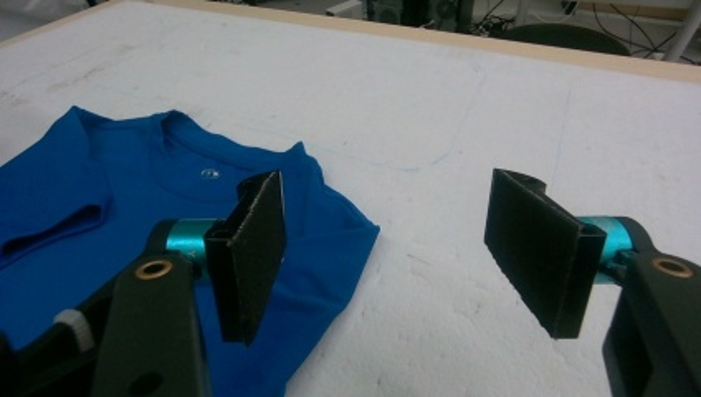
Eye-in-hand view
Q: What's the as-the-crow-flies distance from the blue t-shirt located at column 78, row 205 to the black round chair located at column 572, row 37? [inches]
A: About 41.3 inches.
